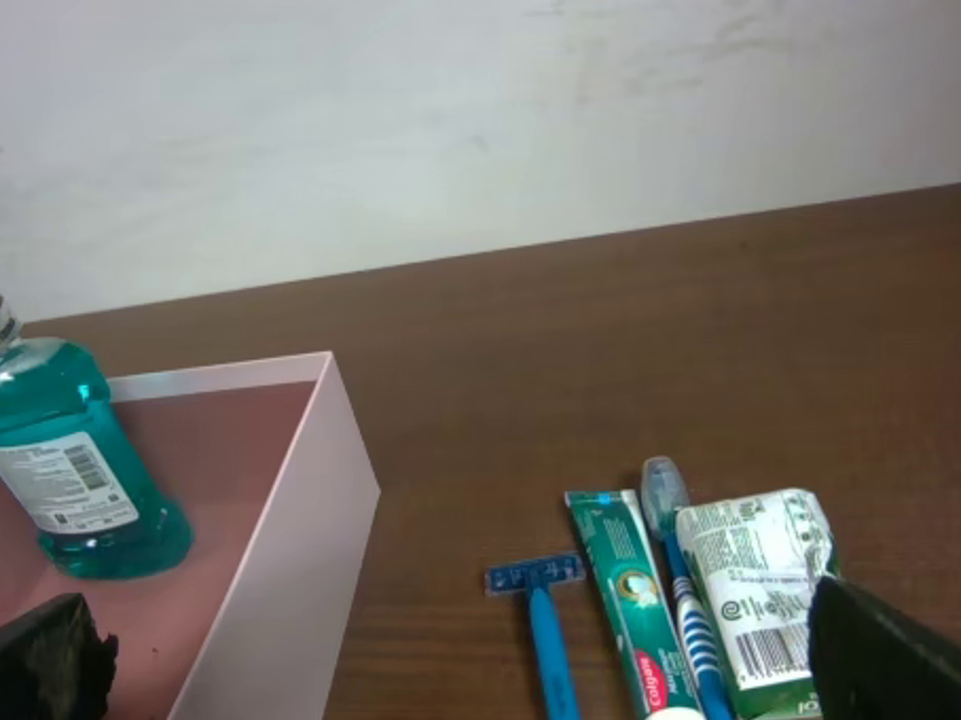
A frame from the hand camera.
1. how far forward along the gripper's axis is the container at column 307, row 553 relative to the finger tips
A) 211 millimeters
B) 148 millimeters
B
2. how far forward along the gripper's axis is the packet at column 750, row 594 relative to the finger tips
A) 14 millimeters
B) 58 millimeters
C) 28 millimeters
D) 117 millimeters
D
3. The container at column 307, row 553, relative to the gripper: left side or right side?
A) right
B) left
B
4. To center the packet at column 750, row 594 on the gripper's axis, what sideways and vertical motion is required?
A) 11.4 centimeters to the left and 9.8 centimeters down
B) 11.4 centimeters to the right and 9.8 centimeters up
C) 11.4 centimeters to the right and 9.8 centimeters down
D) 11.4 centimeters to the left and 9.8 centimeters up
C
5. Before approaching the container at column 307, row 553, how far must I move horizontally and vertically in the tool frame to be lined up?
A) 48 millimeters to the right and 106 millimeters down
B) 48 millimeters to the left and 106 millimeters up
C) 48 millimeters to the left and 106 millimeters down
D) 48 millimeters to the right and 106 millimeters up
C
